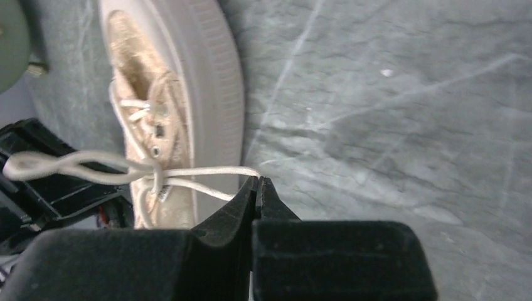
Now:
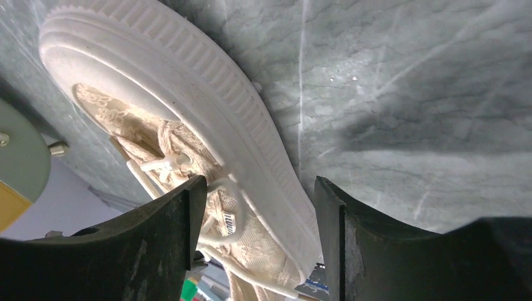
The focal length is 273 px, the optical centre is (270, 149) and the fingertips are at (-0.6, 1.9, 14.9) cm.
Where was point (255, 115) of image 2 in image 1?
[234, 106]
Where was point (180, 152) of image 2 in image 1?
[163, 102]
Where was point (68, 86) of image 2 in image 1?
[109, 9]
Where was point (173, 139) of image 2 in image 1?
[164, 88]
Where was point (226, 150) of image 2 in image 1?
[199, 118]
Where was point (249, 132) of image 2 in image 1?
[223, 116]
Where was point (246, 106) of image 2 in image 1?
[231, 96]
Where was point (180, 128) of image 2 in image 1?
[175, 81]
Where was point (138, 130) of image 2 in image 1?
[136, 74]
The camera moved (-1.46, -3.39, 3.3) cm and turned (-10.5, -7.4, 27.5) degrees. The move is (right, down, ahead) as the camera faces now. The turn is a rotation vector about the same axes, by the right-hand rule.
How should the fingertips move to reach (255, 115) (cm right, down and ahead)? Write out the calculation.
In image 1: (234, 106)
Lens distortion: small
Without the rotation = (234, 106) rotated by (10.5, 7.4, -27.5) degrees = (239, 70)
Parallax in y = 70 - 115 = -45 px
Pixels from centre = 70 - 149 = -79 px
Depth = (focal length * move down - pixels from centre * move ahead) / parallax = (273 * (-3.39) - (-79) * 3.3) / (-45) = (-925.47 - (-260.7)) / (-45) = -664.77 / (-45) = 14.8 cm
Right of the camera = (x - centre x) * depth / focal length = (255 - 270) * 14.8 / 273 = -0.8 cm
Down from the camera = (y - centre y) * depth / focal length = (115 - 149) * 14.8 / 273 = -1.8 cm
From the fingertips = (right, down, depth) - fingertips = (-0.8, -1.8, 14.8) - (-0.6, 1.9, 14.9) = (-0.2, -3.7, -0.1) cm
Would the fingertips close on that exact spot? no
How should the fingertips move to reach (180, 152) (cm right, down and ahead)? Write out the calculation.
In image 1: (163, 102)
Lens distortion: small
Without the rotation = (163, 102) rotated by (10.5, 7.4, -27.5) degrees = (177, 101)
Parallax in y = 101 - 152 = -51 px
Pixels from centre = 101 - 149 = -48 px
Depth = (focal length * move down - pixels from centre * move ahead) / parallax = (273 * (-3.39) - (-48) * 3.3) / (-51) = (-925.47 - (-158.4)) / (-51) = -767.07 / (-51) = 15.0 cm
Right of the camera = (x - centre x) * depth / focal length = (180 - 270) * 15.0 / 273 = -4.9 cm
Down from the camera = (y - centre y) * depth / focal length = (152 - 149) * 15.0 / 273 = 0.2 cm
From the fingertips = (right, down, depth) - fingertips = (-4.9, 0.2, 15.0) - (-0.6, 1.9, 14.9) = (-4.3, -1.7, 0.1) cm
Would the fingertips close on that exact spot? maybe
